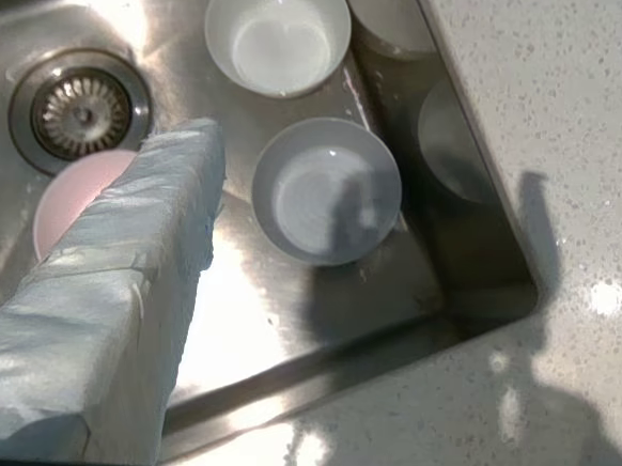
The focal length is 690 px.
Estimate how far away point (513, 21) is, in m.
0.427
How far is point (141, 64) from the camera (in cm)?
63.2
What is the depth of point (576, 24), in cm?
42.8
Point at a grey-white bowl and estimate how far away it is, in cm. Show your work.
Location: (326, 190)
Edges: (260, 158), (394, 225)
Span in the image = √((394 - 260)² + (225 - 158)²) = 150 px
True span ≈ 13.4 cm
Distance from the camera = focal length × true span / span in the image = 690 × 13.4 / 150 = 61.6 cm
